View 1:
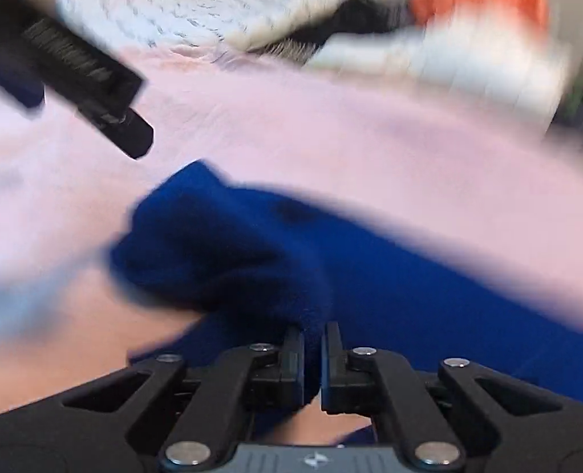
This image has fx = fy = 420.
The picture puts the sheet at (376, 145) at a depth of 474 mm.
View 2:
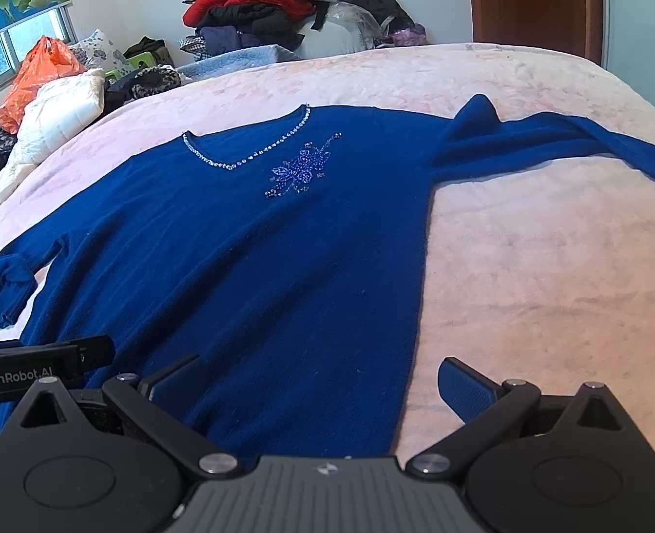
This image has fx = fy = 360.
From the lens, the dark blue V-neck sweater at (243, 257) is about 274 mm away.
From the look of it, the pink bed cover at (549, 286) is 209 mm from the camera.
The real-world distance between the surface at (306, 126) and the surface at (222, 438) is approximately 381 mm.
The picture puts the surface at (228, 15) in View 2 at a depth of 1479 mm.
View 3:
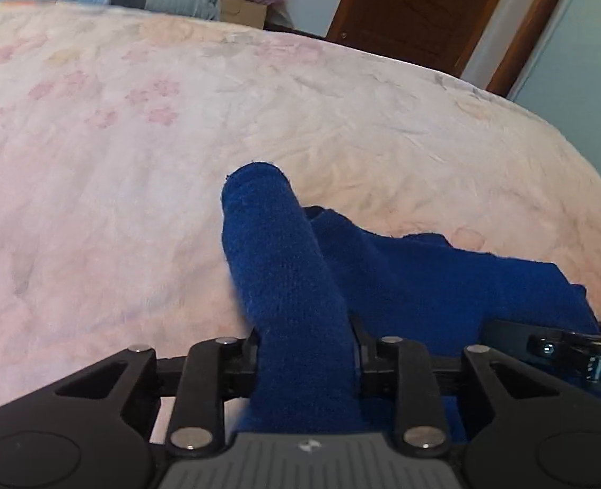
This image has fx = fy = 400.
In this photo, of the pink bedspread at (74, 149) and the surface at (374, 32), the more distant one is the surface at (374, 32).
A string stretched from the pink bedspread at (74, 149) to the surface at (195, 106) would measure 105 mm.
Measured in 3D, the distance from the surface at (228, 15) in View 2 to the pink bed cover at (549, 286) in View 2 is 1926 mm.
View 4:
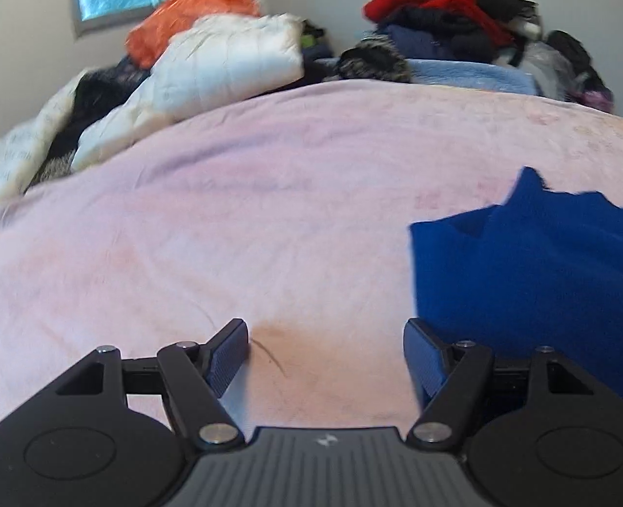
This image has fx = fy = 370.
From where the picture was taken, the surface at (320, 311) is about 178 mm away.
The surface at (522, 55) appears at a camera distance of 1363 mm.
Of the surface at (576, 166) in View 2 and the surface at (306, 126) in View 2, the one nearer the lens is the surface at (576, 166) in View 2.
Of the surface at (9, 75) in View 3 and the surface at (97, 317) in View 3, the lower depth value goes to the surface at (97, 317) in View 3.
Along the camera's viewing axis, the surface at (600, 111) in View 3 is 805 mm out.
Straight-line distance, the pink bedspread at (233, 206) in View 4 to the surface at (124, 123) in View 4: 414 mm.
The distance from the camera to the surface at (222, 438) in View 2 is 173 mm.
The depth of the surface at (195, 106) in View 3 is 287 mm.
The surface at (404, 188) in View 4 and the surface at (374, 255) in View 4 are 86 mm apart.
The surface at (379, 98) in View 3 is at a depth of 401 mm.
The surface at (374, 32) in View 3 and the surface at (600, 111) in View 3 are 1568 mm apart.
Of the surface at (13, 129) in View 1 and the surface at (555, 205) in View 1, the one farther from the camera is the surface at (555, 205) in View 1.
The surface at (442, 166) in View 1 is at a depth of 468 mm.
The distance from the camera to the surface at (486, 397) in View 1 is 71 mm.
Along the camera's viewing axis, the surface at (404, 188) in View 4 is 268 mm out.
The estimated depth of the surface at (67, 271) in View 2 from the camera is 291 mm.
